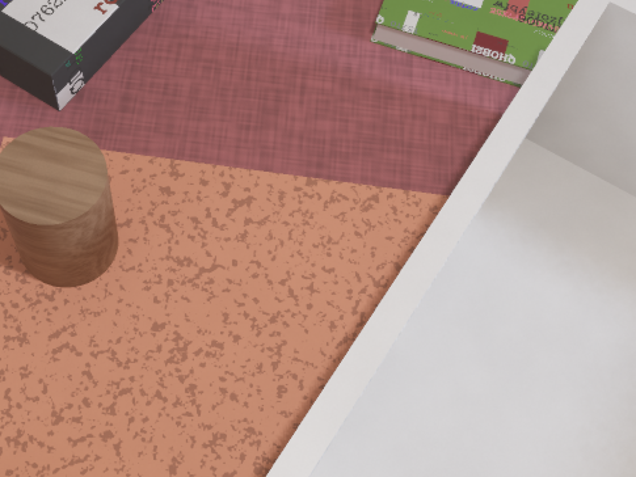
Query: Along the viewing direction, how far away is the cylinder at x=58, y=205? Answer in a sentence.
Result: From the lens, the cylinder at x=58, y=205 is about 40.2 centimetres away.
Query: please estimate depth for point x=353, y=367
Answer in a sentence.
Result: From the viewpoint of this photo, point x=353, y=367 is 33.5 centimetres away.
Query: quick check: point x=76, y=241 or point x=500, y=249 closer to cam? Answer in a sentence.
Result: When point x=76, y=241 and point x=500, y=249 are compared by distance to the camera, the closer is point x=76, y=241.
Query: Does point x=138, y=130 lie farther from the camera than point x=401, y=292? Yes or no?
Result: yes
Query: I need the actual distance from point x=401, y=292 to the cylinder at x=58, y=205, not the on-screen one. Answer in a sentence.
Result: The distance separating point x=401, y=292 and the cylinder at x=58, y=205 is roughly 16.9 centimetres.
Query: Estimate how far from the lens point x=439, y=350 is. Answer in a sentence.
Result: The range from the camera to point x=439, y=350 is 47.0 centimetres.
